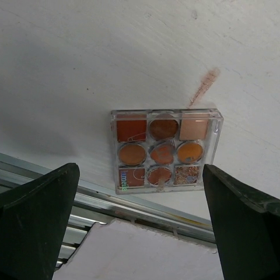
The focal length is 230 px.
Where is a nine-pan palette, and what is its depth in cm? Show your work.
Location: (164, 150)
Edges: (114, 152), (215, 149)
Apparent span = √((215 - 114)² + (152 - 149)²) = 101 px
True span ≈ 7.4 cm
Distance = focal length × true span / apparent span = 230 × 7.4 / 101 = 16.9 cm
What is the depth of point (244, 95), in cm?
14.8
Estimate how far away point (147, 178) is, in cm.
17.3
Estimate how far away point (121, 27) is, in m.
0.117
